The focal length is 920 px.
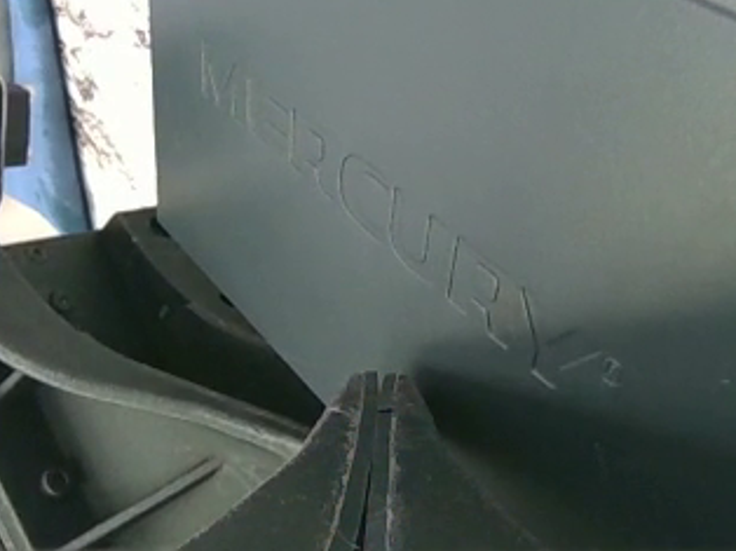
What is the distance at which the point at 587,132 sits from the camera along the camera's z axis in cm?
10.2

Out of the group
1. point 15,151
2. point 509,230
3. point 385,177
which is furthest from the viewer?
point 15,151

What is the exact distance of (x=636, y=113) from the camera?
9.6 centimetres

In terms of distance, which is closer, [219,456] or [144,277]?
[219,456]

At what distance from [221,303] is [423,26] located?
5.07 inches

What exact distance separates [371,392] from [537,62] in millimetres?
54

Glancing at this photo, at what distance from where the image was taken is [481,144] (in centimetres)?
11.8

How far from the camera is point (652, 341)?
0.337 feet

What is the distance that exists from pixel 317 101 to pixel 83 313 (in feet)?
0.375

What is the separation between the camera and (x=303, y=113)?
6.06 inches

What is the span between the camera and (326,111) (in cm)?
14.8

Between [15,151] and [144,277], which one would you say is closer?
[144,277]

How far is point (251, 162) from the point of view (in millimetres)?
176

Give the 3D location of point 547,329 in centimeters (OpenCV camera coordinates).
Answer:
(2.3, 0.7, 11.7)

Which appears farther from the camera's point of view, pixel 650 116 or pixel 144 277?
pixel 144 277

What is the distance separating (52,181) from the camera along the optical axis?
1.156 feet

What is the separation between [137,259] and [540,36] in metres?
0.165

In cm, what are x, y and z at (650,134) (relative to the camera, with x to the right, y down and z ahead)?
(3.0, -1.5, 9.5)

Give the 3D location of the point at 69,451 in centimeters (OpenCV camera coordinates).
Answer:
(-6.2, 3.7, 19.6)

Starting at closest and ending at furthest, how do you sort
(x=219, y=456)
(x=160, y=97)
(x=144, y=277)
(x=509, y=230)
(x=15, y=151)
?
(x=509, y=230) < (x=219, y=456) < (x=160, y=97) < (x=144, y=277) < (x=15, y=151)

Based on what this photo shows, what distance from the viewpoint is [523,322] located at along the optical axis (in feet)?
0.396

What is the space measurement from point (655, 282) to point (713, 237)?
0.033 ft

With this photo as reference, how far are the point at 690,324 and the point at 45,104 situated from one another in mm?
296
